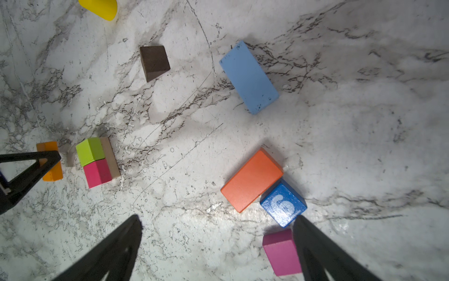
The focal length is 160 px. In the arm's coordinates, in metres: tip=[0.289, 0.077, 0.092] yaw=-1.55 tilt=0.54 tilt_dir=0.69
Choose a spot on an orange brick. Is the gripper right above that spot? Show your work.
Orange brick: at (261, 171)
Where the gripper would land: (239, 185)
Gap right in the image ≈ 0.020 m
Gap up in the image ≈ 0.016 m
Image right, in the arm's axes = (cos(yaw), sin(yaw)) = (cos(-1.55), sin(-1.55)) = (0.021, -1.000)
Image up, in the arm's axes = (-sin(yaw), cos(yaw)) = (1.000, 0.021)
Move = gap right × image right + gap up × image up = 0.020 × (0.021, -1.000) + 0.016 × (1.000, 0.021) = (0.016, -0.020) m
Target = tip + move = (0.289, 0.077) + (0.016, -0.020) = (0.305, 0.057) m
Length of the move = √(0.016² + (-0.020)²) = 0.026 m
Lined up (within 0.02 m)? 0.026 ≥ 0.02, so no
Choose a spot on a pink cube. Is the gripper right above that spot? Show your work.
Pink cube: at (97, 172)
Where the gripper would land: (239, 185)
Gap right in the image ≈ -0.188 m
Gap up in the image ≈ 0.000 m
Image right, in the arm's axes = (cos(yaw), sin(yaw)) = (cos(-1.55), sin(-1.55)) = (0.021, -1.000)
Image up, in the arm's axes = (-sin(yaw), cos(yaw)) = (1.000, 0.021)
Move = gap right × image right + gap up × image up = -0.188 × (0.021, -1.000) + 0.000 × (1.000, 0.021) = (-0.004, 0.188) m
Target = tip + move = (0.289, 0.077) + (-0.004, 0.188) = (0.285, 0.265) m
Length of the move = √((-0.004)² + 0.188²) = 0.188 m
Lined up (within 0.02 m)? 0.188 ≥ 0.02, so no
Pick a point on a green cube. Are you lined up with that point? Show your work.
Green cube: at (89, 148)
Where the gripper would land: (239, 185)
Gap right in the image ≈ -0.198 m
Gap up in the image ≈ 0.028 m
Image right, in the arm's axes = (cos(yaw), sin(yaw)) = (cos(-1.55), sin(-1.55)) = (0.021, -1.000)
Image up, in the arm's axes = (-sin(yaw), cos(yaw)) = (1.000, 0.021)
Move = gap right × image right + gap up × image up = -0.198 × (0.021, -1.000) + 0.028 × (1.000, 0.021) = (0.024, 0.199) m
Target = tip + move = (0.289, 0.077) + (0.024, 0.199) = (0.313, 0.276) m
Length of the move = √(0.024² + 0.199²) = 0.200 m
Lined up (within 0.02 m)? 0.200 ≥ 0.02, so no
